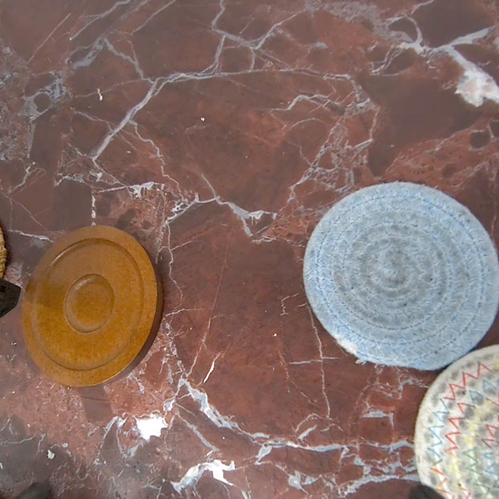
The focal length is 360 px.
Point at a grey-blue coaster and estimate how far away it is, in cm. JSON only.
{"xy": [401, 275], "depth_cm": 21.1}
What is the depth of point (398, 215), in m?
0.218
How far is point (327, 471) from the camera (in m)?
0.205
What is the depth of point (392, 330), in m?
0.206
